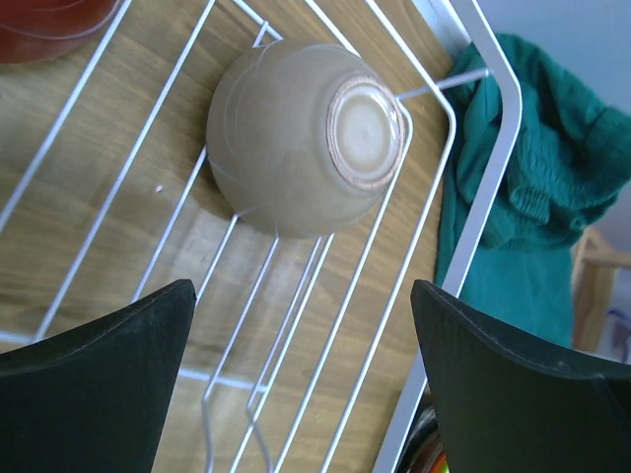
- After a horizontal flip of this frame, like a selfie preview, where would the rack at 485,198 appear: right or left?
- Left
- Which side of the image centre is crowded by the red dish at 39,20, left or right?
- Left
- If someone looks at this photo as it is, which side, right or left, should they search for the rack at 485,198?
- Right
